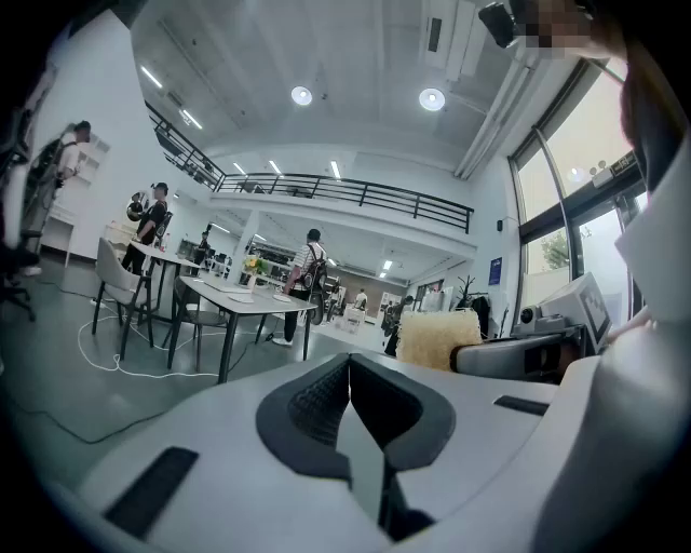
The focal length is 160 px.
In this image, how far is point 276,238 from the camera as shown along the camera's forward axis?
15.858 ft

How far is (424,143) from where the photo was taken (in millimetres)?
3340

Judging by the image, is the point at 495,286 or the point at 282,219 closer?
the point at 495,286

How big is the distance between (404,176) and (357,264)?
3.084 meters

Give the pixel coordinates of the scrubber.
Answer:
(438, 337)

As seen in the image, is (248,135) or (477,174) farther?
(248,135)

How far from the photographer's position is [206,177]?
3.880m

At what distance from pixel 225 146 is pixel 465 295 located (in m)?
7.921

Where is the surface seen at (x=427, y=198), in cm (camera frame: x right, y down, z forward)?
(192.3, -182.8, 344.4)

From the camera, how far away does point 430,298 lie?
12.597ft

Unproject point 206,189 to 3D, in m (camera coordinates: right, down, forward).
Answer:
(-4.593, -2.811, 4.019)

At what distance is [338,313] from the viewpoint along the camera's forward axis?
538.7 centimetres

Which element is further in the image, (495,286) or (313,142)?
(313,142)

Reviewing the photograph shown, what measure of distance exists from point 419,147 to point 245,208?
502.7cm

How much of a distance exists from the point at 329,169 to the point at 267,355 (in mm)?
4475

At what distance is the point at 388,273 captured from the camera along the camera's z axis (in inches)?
221.67

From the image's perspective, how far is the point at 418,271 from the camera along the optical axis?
5.218m

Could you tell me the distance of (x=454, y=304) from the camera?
2.955 m
